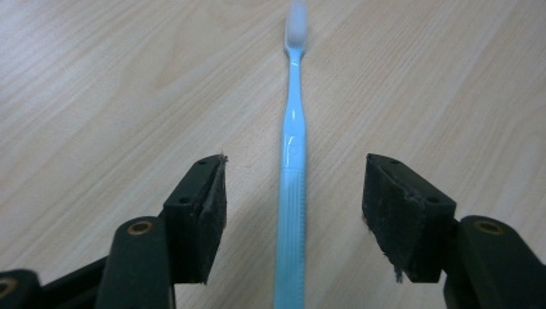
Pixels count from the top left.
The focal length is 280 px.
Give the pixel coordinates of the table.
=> column 97, row 97
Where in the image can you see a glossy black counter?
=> I don't see the glossy black counter anywhere in the frame.
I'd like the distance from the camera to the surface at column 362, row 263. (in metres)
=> 0.129 m
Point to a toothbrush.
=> column 294, row 168
